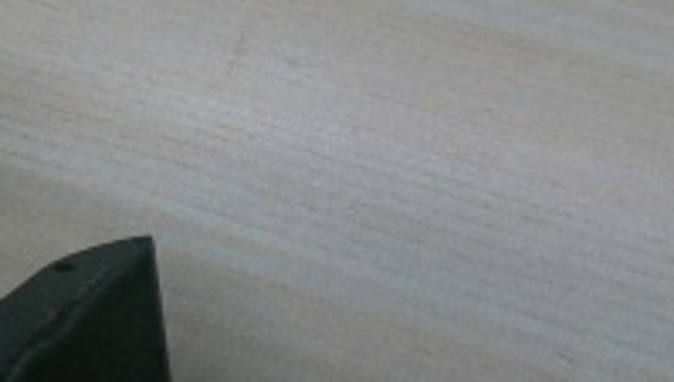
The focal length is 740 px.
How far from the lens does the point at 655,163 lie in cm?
11.1

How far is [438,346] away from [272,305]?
0.081 feet

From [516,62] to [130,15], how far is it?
6.9cm

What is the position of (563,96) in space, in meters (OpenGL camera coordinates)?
(0.038, 0.016, -0.119)

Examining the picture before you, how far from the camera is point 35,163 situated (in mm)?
125

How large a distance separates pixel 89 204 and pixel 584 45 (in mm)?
85

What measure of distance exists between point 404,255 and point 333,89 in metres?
0.033

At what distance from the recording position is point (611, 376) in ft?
0.318

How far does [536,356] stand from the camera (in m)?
0.100

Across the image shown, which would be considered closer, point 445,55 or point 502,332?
point 502,332

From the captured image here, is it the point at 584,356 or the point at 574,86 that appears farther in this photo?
the point at 574,86

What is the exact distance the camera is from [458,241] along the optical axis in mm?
109

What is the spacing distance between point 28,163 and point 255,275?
43 millimetres

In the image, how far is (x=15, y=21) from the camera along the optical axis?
14.0 centimetres

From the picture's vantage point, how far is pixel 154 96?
0.423ft

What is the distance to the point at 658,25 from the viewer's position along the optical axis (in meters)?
0.124

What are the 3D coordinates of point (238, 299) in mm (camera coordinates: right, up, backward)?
(-14, -16, -110)

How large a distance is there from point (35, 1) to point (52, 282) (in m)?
0.083

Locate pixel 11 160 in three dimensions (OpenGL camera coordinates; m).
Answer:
(-0.051, 0.005, -0.126)

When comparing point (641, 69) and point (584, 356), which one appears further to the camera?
point (641, 69)

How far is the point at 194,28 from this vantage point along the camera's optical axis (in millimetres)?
135
